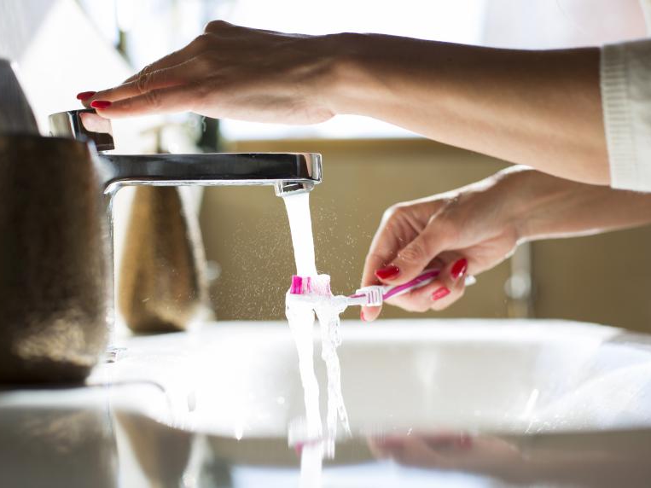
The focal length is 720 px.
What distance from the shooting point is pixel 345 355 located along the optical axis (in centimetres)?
65

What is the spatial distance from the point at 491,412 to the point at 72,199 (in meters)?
0.37

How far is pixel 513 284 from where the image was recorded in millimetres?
1332

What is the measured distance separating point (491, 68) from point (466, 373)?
310mm

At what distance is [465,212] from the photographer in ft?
2.18

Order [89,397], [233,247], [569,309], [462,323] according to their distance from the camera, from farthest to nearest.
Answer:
[569,309] > [462,323] > [233,247] > [89,397]

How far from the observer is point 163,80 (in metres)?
0.44

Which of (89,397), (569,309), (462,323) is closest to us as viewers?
(89,397)

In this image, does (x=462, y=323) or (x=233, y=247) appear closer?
(x=233, y=247)

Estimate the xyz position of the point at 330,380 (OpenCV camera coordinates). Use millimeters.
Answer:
(4, 100, 526)

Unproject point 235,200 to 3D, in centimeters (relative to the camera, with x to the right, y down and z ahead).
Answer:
(-9, -4, 73)

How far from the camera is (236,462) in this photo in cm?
24

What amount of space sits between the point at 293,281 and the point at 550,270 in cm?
99

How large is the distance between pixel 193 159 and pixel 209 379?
189mm

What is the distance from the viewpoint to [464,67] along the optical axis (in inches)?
16.2

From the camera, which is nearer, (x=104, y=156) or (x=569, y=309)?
(x=104, y=156)

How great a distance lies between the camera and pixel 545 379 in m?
0.60

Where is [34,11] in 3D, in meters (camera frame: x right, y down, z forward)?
(-0.21, -0.17, 0.51)

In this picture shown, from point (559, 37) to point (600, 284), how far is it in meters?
0.53

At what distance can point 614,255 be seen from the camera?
4.68 feet

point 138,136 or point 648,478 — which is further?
point 138,136

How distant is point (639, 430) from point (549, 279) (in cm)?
115

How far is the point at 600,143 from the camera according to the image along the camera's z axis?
15.8 inches
